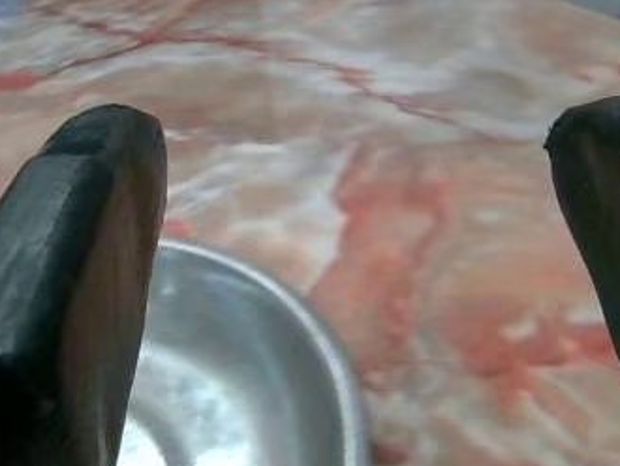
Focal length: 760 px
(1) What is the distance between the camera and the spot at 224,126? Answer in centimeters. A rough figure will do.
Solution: Estimated at 40 centimetres.
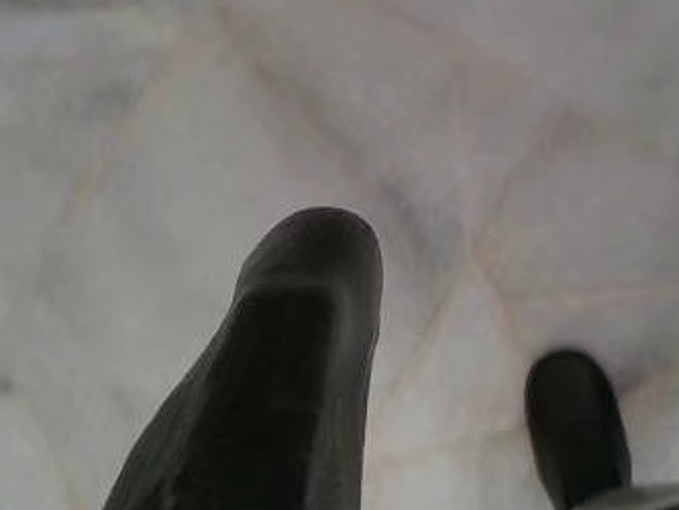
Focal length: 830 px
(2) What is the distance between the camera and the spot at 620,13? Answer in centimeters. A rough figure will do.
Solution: Estimated at 64 centimetres.
